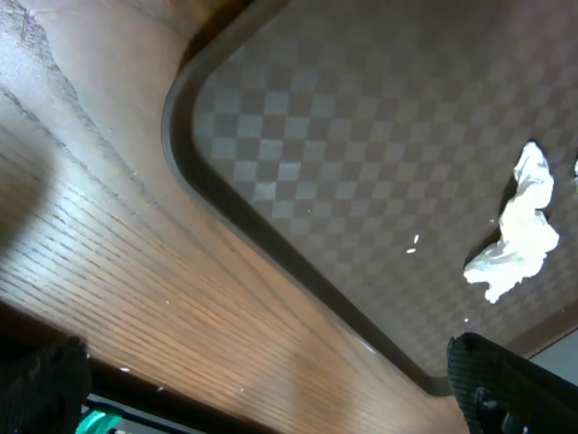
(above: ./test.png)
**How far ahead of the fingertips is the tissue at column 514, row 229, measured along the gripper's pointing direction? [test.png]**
17.1 centimetres

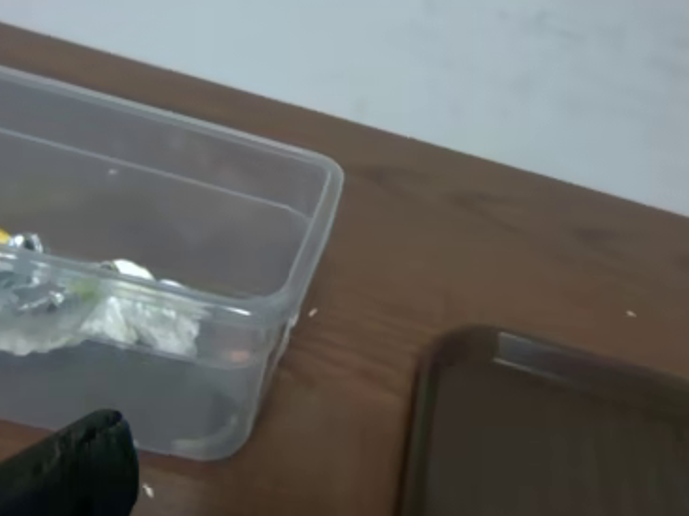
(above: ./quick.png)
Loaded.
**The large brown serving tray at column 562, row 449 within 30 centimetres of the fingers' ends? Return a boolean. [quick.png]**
true

